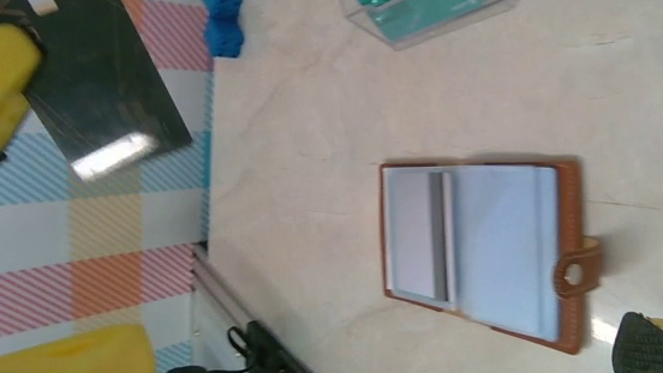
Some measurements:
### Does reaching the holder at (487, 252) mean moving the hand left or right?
Right

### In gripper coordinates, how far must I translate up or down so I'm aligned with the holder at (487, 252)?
Down by 99 millimetres

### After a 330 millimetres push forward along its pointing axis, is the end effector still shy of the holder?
No

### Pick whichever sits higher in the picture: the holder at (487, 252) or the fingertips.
The holder at (487, 252)

